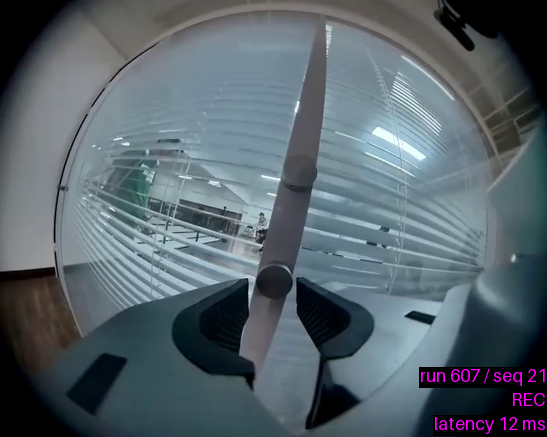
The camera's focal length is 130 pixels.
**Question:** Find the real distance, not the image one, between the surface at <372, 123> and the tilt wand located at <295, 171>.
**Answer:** Straight-line distance, the surface at <372, 123> to the tilt wand located at <295, 171>: 19.3 cm.

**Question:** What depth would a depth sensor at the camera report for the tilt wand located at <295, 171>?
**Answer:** The image puts the tilt wand located at <295, 171> at a depth of 10.3 cm.

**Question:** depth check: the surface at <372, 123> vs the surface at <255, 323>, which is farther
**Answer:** Of the surface at <372, 123> and the surface at <255, 323>, the more distant from the viewpoint is the surface at <372, 123>.

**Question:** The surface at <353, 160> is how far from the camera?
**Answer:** The image puts the surface at <353, 160> at a depth of 15.7 cm.

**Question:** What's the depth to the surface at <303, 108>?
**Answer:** The z-distance from the camera to the surface at <303, 108> is 12.2 cm.

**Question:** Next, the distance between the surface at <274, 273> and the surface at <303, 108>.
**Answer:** distance from the surface at <274, 273> to the surface at <303, 108> is roughly 17.8 cm

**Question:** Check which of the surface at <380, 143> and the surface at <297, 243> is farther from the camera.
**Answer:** Seen from the camera, of the surface at <380, 143> and the surface at <297, 243> the further one is the surface at <380, 143>.

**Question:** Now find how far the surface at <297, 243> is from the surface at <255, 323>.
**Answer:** The segment joining the surface at <255, 323> and the surface at <297, 243> has a length of 9.1 cm.

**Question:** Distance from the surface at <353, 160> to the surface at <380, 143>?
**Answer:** The actual distance between the surface at <380, 143> and the surface at <353, 160> is close to 7.1 cm.

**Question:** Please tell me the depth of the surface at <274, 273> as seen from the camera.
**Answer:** The surface at <274, 273> lies at roughly 10.4 cm from the camera.

